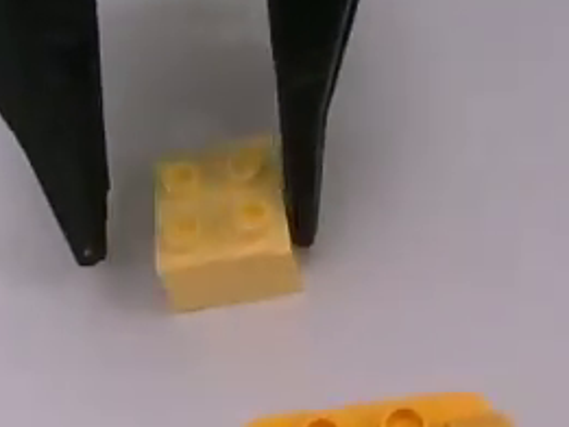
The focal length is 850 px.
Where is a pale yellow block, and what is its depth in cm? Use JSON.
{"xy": [225, 249], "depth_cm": 19.9}
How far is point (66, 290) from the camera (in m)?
0.221
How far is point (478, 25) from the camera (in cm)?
25.9
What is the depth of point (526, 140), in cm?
23.1
